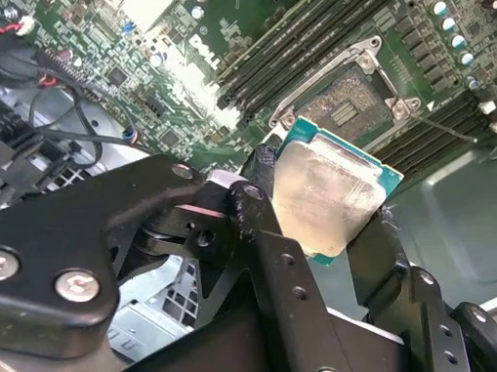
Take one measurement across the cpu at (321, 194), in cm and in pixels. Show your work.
True size ≈ 4.0 cm
Endpoints: (275, 166), (367, 222)
Size in pixels = √((367 − 275)² + (222 − 166)²) = 108 px
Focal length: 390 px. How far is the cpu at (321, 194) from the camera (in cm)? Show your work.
Depth = focal length × true size / size in pixels = 390 × 4.0 / 108 = 14.4 cm
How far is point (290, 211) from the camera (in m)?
0.140
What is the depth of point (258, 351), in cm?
7.0
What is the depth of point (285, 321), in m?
0.070
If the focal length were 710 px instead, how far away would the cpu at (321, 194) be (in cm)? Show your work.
Depth = focal length × true size / size in pixels = 710 × 4.0 / 108 = 26.3 cm
